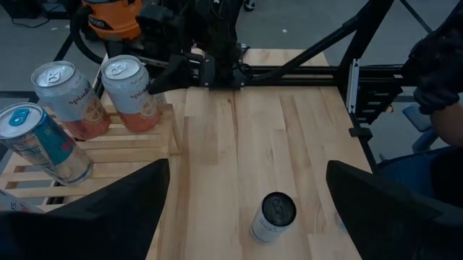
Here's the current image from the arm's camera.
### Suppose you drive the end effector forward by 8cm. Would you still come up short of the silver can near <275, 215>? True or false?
True

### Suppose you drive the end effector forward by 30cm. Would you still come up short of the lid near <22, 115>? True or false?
False

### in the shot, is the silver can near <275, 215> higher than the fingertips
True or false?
False

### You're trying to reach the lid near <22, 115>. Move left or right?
Left

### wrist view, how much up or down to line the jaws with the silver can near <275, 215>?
Down: 18.6cm

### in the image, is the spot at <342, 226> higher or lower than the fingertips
Lower

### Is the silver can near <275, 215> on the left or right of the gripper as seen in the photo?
Right

